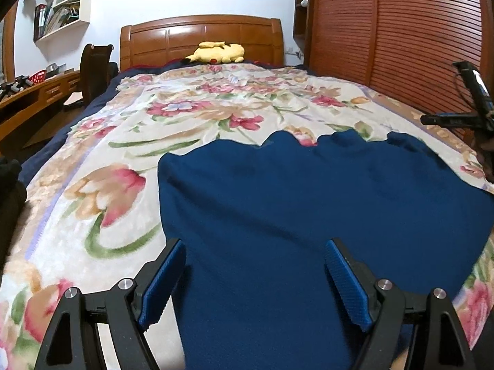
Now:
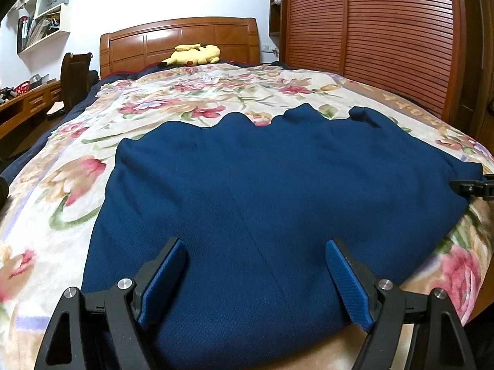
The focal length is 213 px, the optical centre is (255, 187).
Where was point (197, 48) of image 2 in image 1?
[222, 46]
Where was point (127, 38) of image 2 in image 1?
[149, 31]
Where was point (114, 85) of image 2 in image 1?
[135, 79]
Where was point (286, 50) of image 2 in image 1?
[311, 54]
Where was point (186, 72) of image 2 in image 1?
[210, 70]
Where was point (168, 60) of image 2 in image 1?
[191, 57]
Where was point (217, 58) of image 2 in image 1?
[242, 58]
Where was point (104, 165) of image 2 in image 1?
[143, 179]
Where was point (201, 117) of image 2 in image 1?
[240, 128]
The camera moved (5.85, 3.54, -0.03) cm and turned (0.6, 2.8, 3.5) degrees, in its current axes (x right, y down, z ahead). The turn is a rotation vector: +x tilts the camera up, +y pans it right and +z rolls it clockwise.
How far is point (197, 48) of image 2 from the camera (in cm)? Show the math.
Match in image 1: (222, 46)
Lens distortion: too large to triangulate
Depth: about 132.3 cm
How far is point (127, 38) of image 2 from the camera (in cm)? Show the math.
Match in image 1: (149, 31)
Lens distortion: too large to triangulate
Depth: about 114.9 cm
